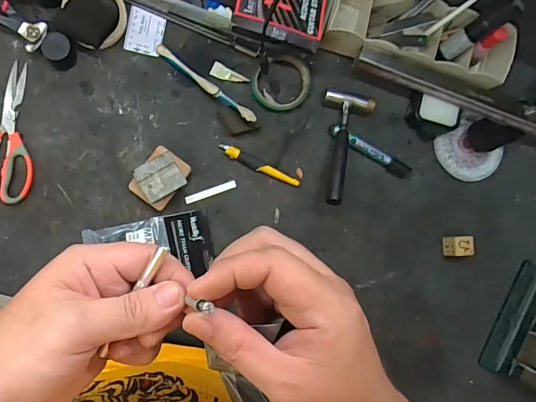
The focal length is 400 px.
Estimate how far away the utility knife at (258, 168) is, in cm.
60.5
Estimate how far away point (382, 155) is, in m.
0.612
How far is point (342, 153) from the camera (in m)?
0.579
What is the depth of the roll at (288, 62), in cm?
60.8
